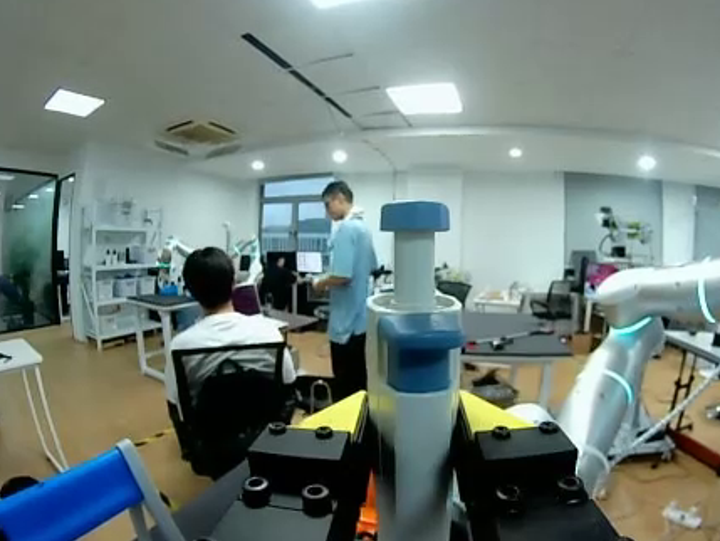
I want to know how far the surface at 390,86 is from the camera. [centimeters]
approx. 275.4 cm
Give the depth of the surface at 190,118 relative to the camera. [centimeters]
approx. 332.1 cm
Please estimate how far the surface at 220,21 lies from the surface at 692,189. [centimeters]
approx. 647.9 cm
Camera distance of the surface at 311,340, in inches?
approx. 177.2 in
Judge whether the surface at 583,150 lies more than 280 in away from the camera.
no
